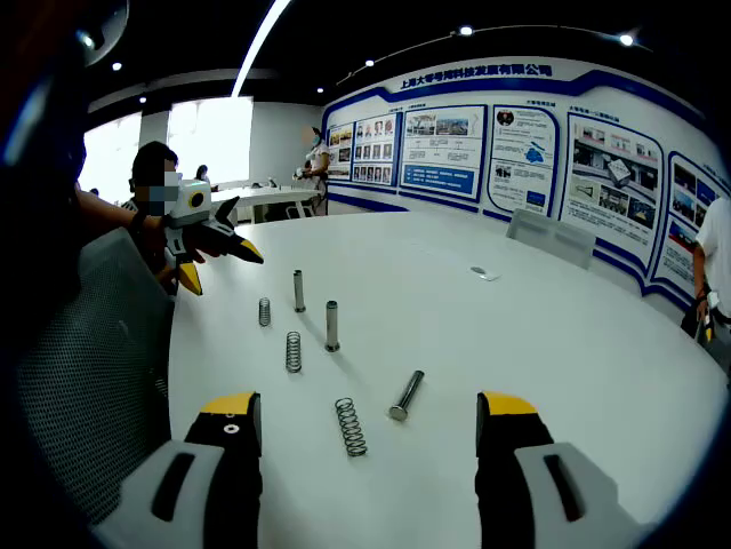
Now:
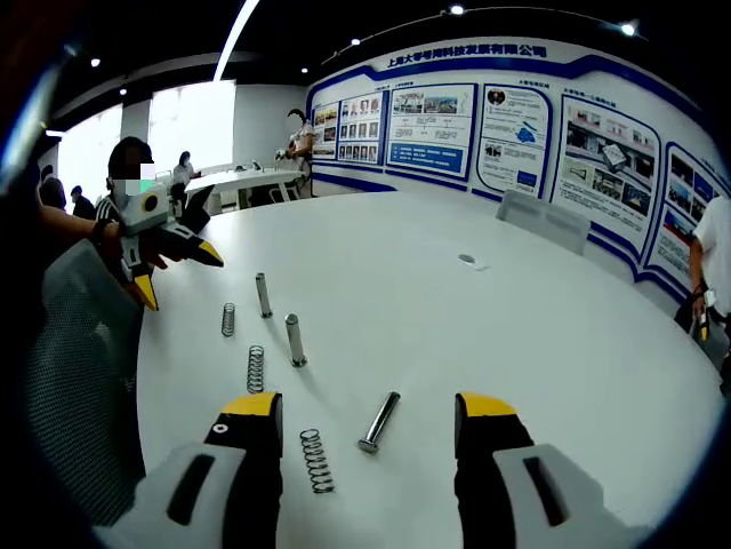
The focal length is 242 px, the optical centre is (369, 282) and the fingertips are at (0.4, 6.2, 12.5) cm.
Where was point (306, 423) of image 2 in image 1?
[340, 394]
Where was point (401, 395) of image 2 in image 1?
[425, 375]
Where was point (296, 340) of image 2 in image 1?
[333, 324]
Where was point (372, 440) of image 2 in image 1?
[403, 406]
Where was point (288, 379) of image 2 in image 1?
[322, 361]
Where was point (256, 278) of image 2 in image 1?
[294, 274]
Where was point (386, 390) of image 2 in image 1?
[411, 370]
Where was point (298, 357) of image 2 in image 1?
[332, 343]
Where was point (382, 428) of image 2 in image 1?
[410, 396]
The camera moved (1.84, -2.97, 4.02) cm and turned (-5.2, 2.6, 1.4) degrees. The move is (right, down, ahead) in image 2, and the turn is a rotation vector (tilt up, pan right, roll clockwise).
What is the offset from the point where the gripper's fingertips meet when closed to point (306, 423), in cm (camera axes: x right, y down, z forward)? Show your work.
Same point in image 1: (340, 394)
Lens distortion: too large to triangulate
Depth ≈ 16.9 cm
Right of the camera ≈ -5.2 cm
Down from the camera ≈ 11.6 cm
Offset = (right, down, depth) - fingertips = (-5.2, 11.6, 16.9) - (0.4, 6.2, 12.5) = (-5.6, 5.4, 4.4) cm
Between the fingers? no
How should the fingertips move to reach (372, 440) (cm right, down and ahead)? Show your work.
Same point in image 1: (403, 406)
Lens distortion: too large to triangulate
Depth ≈ 15.1 cm
Right of the camera ≈ 0.2 cm
Down from the camera ≈ 11.7 cm
Offset = (right, down, depth) - fingertips = (0.2, 11.7, 15.1) - (0.4, 6.2, 12.5) = (-0.2, 5.5, 2.6) cm
Between the fingers? no
